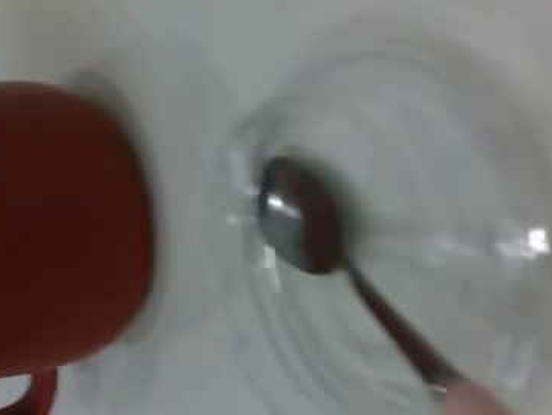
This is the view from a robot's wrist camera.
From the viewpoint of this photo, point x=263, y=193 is 23.3 centimetres away.
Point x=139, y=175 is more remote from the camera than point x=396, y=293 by 7.7 centimetres.
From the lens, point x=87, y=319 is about 27.0 centimetres away.
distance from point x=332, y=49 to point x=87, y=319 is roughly 11.3 centimetres
